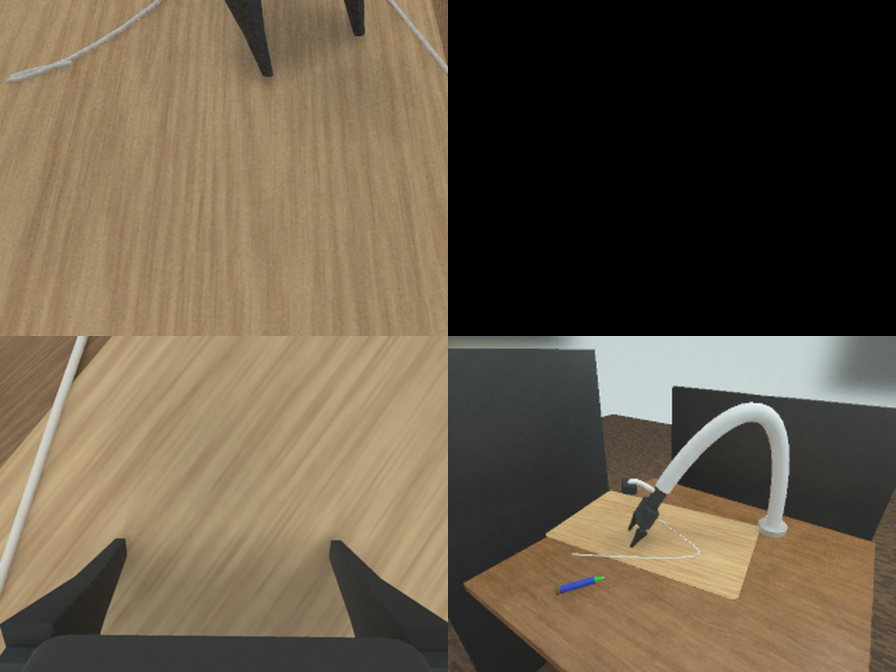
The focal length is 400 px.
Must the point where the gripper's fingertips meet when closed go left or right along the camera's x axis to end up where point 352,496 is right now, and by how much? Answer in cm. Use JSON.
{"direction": "right", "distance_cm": 5.2}

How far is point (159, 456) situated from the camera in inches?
6.62

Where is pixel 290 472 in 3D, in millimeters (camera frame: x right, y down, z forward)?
(28, -13, 168)

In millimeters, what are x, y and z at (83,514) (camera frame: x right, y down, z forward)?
(-58, 4, 164)

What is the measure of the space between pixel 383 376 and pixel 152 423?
0.103 metres

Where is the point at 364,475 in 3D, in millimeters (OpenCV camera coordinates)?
(59, -12, 167)

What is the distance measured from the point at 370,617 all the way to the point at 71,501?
0.122 meters

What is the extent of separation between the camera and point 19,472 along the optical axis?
0.547ft

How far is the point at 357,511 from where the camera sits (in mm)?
165

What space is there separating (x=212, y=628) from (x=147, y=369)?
0.113m

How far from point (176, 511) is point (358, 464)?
80 mm

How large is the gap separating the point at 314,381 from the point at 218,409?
1.73 inches

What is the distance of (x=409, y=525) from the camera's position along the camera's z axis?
0.540 ft

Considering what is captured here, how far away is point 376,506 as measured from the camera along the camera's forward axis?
0.166 metres

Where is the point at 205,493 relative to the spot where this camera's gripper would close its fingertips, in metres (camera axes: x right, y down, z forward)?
(-0.009, -0.022, 0.007)

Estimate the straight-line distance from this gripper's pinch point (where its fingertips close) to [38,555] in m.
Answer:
0.077

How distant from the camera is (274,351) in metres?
0.175

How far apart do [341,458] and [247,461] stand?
0.040 m

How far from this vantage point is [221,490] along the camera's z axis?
166mm

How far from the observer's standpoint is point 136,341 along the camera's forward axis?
0.176m

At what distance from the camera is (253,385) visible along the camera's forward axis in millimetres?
173
